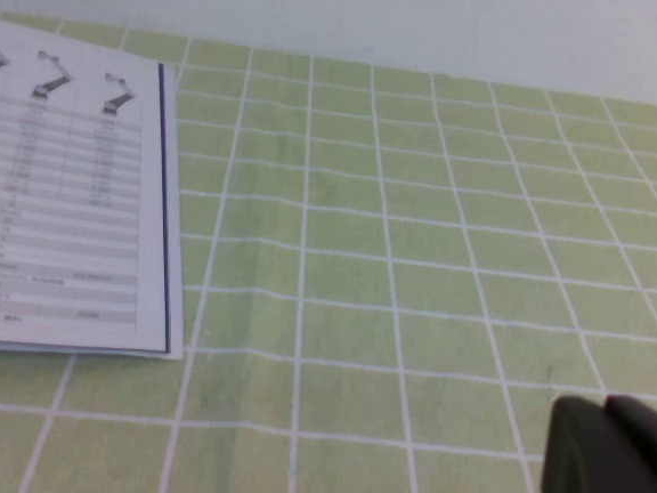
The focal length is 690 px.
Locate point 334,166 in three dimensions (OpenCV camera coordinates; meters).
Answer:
(0.004, -0.051, 0.441)

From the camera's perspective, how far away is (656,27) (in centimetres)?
54.3

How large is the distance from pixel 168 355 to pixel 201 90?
24.0 centimetres

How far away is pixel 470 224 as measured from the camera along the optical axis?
41.9cm

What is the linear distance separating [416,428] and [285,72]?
1.047ft

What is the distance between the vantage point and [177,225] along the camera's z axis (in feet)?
1.204

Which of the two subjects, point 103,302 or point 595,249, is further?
point 595,249

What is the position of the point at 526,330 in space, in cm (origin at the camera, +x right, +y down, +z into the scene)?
(10.1, 4.3, 35.5)

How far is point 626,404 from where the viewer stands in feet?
0.360

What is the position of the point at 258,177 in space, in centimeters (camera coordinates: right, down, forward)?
(-4.2, -4.1, 41.6)

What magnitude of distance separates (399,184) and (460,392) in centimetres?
16.4

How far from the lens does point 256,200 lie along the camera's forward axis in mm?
398

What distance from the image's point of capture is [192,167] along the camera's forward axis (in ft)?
1.349

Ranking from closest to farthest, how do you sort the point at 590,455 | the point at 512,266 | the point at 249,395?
1. the point at 590,455
2. the point at 249,395
3. the point at 512,266

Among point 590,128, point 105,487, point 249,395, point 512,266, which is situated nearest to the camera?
point 105,487

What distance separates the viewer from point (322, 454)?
0.276 metres

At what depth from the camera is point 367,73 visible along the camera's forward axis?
54.9 cm

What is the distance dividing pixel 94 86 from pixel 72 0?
11.8cm

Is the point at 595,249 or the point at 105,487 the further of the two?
the point at 595,249

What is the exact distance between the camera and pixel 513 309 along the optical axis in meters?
0.365

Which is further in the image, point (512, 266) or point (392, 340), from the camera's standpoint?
point (512, 266)

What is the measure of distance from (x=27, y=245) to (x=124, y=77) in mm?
184

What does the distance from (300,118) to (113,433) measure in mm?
274
